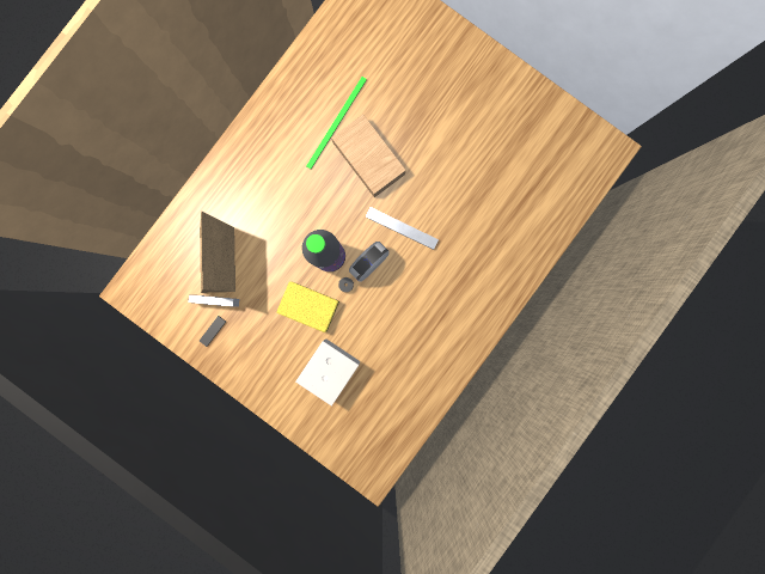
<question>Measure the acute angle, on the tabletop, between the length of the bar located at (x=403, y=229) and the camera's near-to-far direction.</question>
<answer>67°</answer>
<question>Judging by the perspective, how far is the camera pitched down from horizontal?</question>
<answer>88°</answer>
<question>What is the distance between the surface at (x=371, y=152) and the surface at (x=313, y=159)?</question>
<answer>124 mm</answer>
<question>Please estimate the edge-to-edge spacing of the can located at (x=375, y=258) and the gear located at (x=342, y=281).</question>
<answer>14 mm</answer>
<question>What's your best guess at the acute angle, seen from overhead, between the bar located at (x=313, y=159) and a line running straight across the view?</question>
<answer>59°</answer>
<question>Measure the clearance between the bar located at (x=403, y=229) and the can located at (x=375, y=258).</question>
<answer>45 mm</answer>
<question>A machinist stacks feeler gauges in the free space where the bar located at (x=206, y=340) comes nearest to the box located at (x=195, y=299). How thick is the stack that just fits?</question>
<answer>23 mm</answer>
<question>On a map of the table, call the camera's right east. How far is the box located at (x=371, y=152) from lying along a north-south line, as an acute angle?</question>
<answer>39°</answer>
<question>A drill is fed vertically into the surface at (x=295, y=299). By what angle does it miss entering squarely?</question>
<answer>0°</answer>
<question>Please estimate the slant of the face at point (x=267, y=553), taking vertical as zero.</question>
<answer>0°</answer>
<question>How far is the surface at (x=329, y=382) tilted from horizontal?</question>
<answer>3°</answer>
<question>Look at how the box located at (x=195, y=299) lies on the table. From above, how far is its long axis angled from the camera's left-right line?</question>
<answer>5°</answer>
